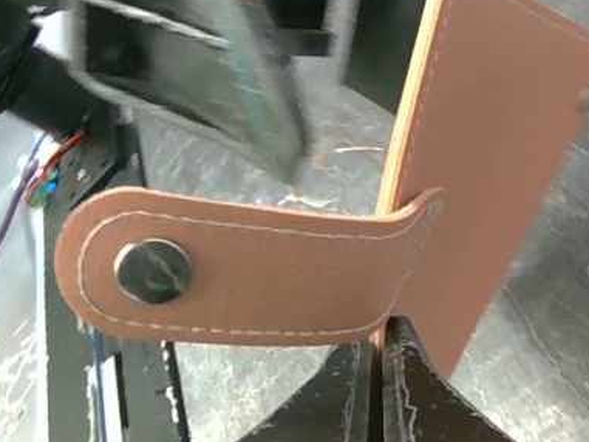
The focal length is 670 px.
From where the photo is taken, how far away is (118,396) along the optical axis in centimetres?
42.5

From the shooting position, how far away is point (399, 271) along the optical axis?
0.355 feet

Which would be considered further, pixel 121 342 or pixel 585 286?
pixel 121 342

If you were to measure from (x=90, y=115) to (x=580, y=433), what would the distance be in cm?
49.0

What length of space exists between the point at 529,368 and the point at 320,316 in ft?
0.565

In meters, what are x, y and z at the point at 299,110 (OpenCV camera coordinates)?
(0.002, -0.024, 0.149)

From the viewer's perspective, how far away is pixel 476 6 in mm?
114

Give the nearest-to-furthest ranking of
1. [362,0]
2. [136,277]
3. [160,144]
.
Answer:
1. [136,277]
2. [362,0]
3. [160,144]

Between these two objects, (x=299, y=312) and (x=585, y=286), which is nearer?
(x=299, y=312)

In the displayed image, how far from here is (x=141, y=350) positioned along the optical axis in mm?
427

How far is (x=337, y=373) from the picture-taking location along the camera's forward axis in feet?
0.348

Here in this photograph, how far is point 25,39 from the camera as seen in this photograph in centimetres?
55.4

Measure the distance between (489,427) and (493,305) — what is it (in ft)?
0.645

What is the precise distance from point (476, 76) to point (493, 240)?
0.037 m

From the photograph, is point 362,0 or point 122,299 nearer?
point 122,299

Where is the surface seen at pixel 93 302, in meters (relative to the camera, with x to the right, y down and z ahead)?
(-0.025, 0.010, 0.088)

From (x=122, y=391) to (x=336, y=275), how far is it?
1.178 feet

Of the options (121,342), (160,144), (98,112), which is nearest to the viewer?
(121,342)

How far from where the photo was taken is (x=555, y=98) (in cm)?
13.0

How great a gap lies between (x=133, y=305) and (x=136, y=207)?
1.3cm

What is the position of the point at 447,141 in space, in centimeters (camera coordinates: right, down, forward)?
(2.8, -1.4, 11.9)

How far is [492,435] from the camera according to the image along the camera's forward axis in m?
0.078

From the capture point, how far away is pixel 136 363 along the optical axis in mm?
424
